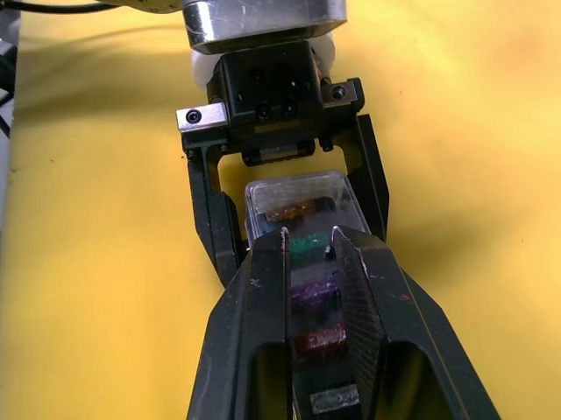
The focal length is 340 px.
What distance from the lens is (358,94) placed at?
0.134 meters

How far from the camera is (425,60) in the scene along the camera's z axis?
0.228 m

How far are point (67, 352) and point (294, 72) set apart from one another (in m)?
0.137

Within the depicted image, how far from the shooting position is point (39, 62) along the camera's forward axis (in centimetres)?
23.1

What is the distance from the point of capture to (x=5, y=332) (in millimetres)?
137

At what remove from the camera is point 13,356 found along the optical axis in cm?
13.2

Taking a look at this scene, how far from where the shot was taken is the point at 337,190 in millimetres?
128

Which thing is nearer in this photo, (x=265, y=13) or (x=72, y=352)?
(x=265, y=13)

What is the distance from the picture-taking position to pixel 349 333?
82 mm

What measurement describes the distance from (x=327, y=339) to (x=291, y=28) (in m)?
0.081

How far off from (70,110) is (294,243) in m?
0.177

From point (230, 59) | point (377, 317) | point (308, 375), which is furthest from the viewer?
point (230, 59)

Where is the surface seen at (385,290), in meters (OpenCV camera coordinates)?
(0.020, 0.017, 0.067)

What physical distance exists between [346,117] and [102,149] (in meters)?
0.135

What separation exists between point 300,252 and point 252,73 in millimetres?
64

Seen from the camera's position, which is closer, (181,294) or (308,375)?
(308,375)

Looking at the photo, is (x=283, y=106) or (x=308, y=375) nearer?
(x=308, y=375)

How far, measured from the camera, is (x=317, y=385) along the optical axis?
9.3cm

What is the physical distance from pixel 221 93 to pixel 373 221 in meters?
0.077

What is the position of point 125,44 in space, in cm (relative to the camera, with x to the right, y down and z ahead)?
(-11.0, -11.4, 24.1)

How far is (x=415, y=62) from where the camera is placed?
0.227 metres

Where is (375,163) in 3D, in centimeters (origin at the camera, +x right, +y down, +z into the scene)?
(3.8, -1.7, 14.0)

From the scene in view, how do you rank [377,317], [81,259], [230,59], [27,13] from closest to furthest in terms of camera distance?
[377,317] → [230,59] → [81,259] → [27,13]
